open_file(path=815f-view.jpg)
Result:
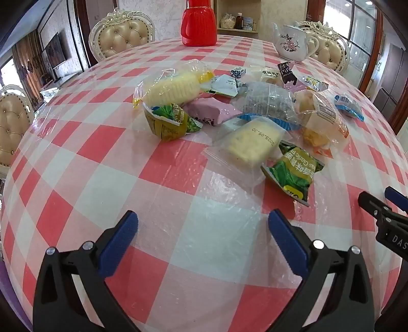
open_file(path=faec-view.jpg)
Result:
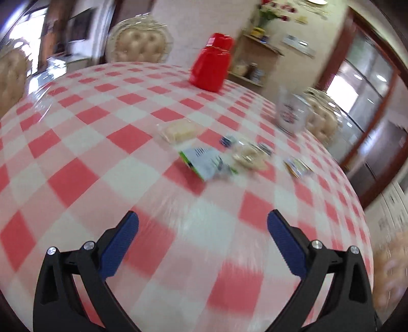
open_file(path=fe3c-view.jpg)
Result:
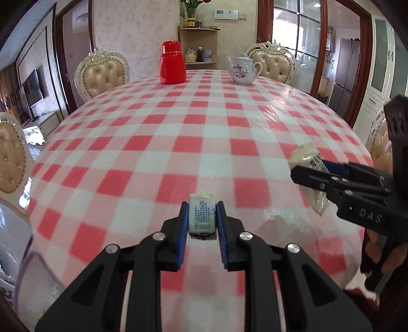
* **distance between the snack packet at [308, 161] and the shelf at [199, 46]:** 163.7 centimetres.
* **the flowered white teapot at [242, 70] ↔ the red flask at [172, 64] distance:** 33.6 centimetres.
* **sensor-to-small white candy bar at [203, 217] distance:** 11.3 centimetres.
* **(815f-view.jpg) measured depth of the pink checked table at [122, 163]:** 14.7 centimetres.
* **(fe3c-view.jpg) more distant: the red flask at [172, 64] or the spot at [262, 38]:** The spot at [262, 38].
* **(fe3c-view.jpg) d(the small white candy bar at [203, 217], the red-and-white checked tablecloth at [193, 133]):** 26.0 centimetres.
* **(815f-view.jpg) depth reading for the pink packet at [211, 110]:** 15.7 centimetres.
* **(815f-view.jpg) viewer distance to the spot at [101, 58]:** 74.0 centimetres.
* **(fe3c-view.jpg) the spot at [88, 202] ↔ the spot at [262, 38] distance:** 183.4 centimetres.
